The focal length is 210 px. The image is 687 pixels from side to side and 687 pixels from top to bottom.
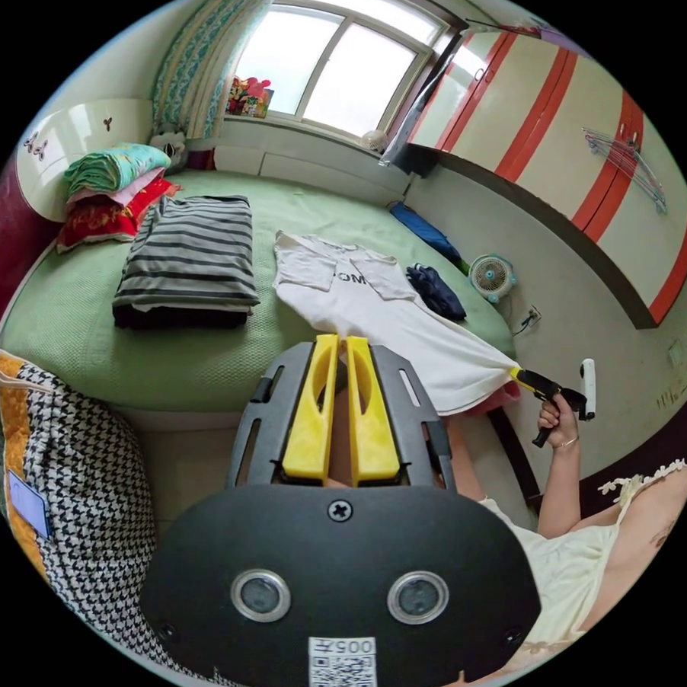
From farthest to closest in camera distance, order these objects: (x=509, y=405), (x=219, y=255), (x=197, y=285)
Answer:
(x=509, y=405), (x=219, y=255), (x=197, y=285)

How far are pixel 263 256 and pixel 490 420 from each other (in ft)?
5.969

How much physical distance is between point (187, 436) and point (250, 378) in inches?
21.70

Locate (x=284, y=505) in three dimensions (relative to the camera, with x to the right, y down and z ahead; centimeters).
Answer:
(-1.6, 4.4, 4.7)

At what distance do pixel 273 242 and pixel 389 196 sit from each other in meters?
1.813

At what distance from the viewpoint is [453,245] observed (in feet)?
5.238

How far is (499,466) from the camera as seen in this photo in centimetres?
114.1

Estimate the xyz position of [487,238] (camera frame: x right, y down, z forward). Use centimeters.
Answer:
(111.4, -82.2, 133.8)

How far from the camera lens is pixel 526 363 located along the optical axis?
1146 mm

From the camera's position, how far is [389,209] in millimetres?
1948

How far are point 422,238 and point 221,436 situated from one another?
1872 mm

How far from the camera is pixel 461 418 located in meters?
1.288

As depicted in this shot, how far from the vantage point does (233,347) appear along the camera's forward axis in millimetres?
447

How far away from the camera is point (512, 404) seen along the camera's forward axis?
122.9 centimetres

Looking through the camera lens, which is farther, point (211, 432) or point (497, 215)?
point (497, 215)

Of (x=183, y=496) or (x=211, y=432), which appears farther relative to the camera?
(x=211, y=432)

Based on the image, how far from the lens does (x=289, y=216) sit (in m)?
0.965
